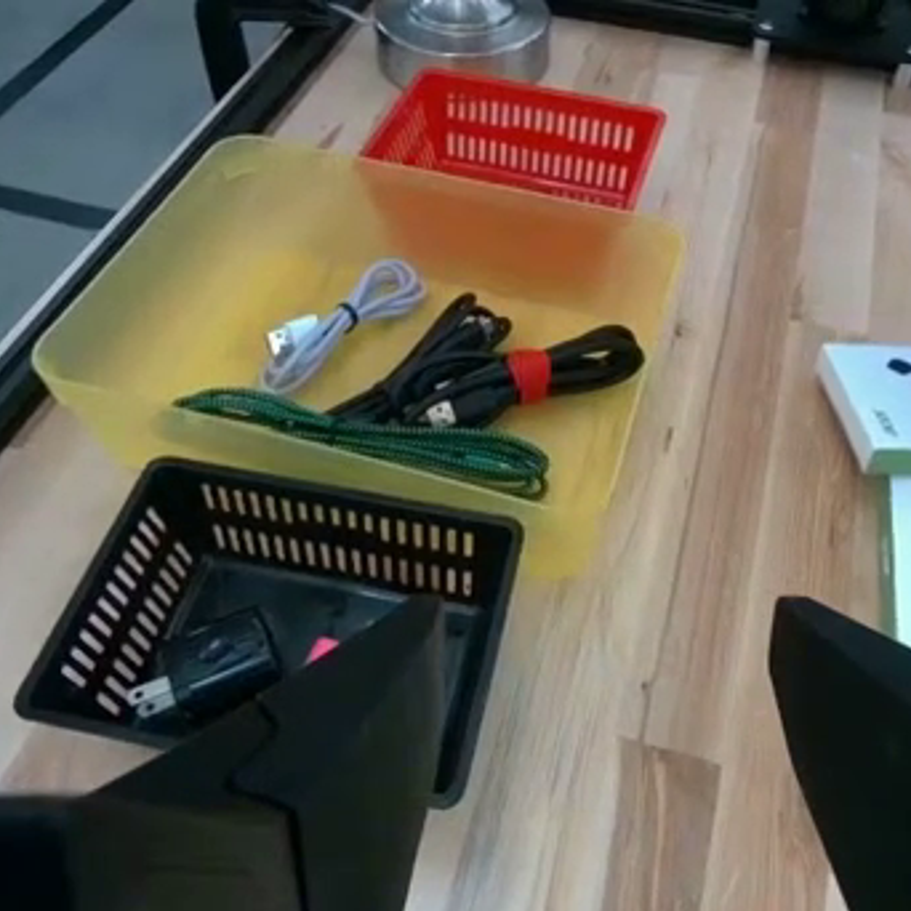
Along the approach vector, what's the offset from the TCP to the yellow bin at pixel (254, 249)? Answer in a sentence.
For the fingertips to be even with the yellow bin at pixel (254, 249), the arm must advance 41 centimetres.
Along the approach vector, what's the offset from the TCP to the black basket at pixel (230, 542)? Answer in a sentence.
For the fingertips to be even with the black basket at pixel (230, 542), the arm must advance 24 centimetres.
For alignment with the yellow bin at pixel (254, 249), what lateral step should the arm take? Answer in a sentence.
Centering the tool tip on the yellow bin at pixel (254, 249) calls for a sideways translation of 17 centimetres to the left.
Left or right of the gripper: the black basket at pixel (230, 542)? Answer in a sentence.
To grasp the black basket at pixel (230, 542), the jaws have to slide left.
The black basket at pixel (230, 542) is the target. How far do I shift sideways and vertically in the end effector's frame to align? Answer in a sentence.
The in-plane displacement from the gripper axis to the black basket at pixel (230, 542) amounts to 14 centimetres to the left and 9 centimetres down.
